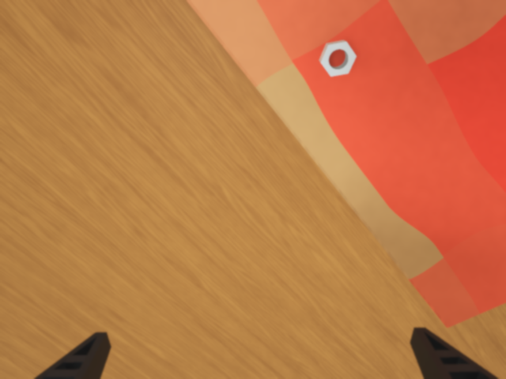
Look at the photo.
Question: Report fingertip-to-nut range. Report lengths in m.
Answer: 0.143

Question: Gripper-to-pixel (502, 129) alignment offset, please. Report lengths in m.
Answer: right by 0.144, up by 0.037

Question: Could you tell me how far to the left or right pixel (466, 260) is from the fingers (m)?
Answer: right by 0.150

